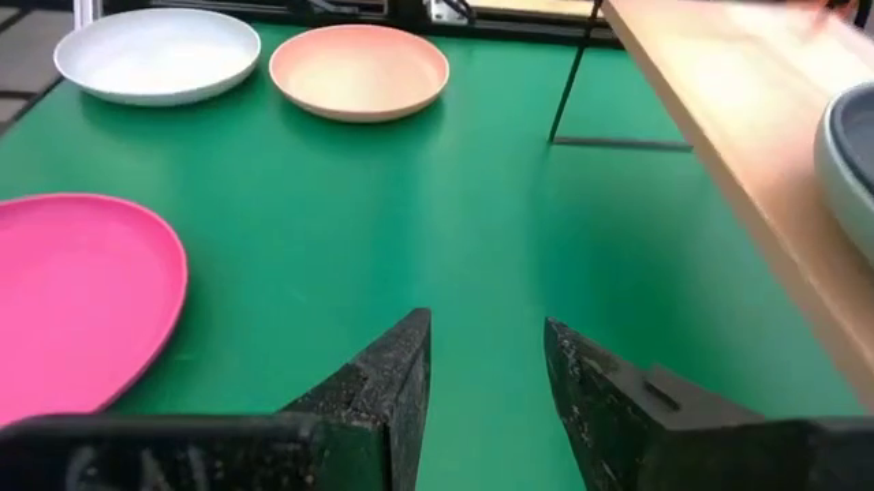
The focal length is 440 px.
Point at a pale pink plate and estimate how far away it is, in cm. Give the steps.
Pixel: (362, 74)
Opposite edges: (271, 73), (448, 73)
Apparent size = 448 - 271 = 177 px
Physical size ≈ 18.7 cm
Depth = focal length × physical size / apparent size = 440 × 18.7 / 177 = 46.5 cm
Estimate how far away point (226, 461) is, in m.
0.037
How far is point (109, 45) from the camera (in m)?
0.474
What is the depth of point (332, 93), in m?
0.466
